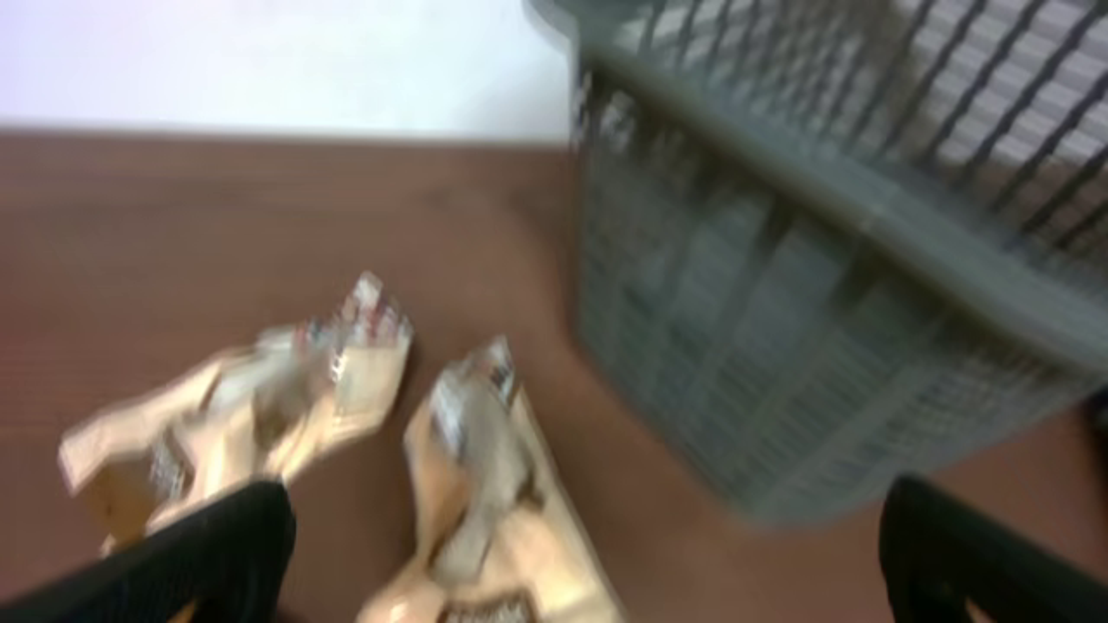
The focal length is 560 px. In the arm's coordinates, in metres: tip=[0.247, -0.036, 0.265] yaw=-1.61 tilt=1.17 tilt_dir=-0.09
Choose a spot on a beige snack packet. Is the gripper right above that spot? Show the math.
Beige snack packet: at (286, 397)
Where the gripper would land: below the image
Offset right in the image ≈ -0.153 m
Offset up in the image ≈ 0.160 m
Image right, in the arm's axes = (cos(yaw), sin(yaw)) = (cos(-1.61), sin(-1.61)) = (-0.039, -0.999)
Image up, in the arm's axes = (-sin(yaw), cos(yaw)) = (0.999, -0.039)
Move = offset right · image right + offset up · image up = -0.153 · (-0.039, -0.999) + 0.160 · (0.999, -0.039) = (0.166, 0.147) m
Target = tip + move = (0.247, -0.036) + (0.166, 0.147) = (0.413, 0.111) m
Length of the move = √(0.166² + 0.147²) = 0.222 m
Lined up (within 0.02 m)? 0.222 ≥ 0.02, so no
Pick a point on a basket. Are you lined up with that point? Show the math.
Basket: at (843, 312)
Where the gripper would land: below the image
Offset right in the image ≈ 0.111 m
Offset up in the image ≈ 0.096 m
Image right, in the arm's axes = (cos(yaw), sin(yaw)) = (cos(-1.61), sin(-1.61)) = (-0.039, -0.999)
Image up, in the arm's axes = (-sin(yaw), cos(yaw)) = (0.999, -0.039)
Move = offset right · image right + offset up · image up = 0.111 · (-0.039, -0.999) + 0.096 · (0.999, -0.039) = (0.092, -0.115) m
Target = tip + move = (0.247, -0.036) + (0.092, -0.115) = (0.339, -0.151) m
Length of the move = √(0.092² + (-0.115)²) = 0.147 m
Lined up (within 0.02 m)? 0.147 ≥ 0.02, so no
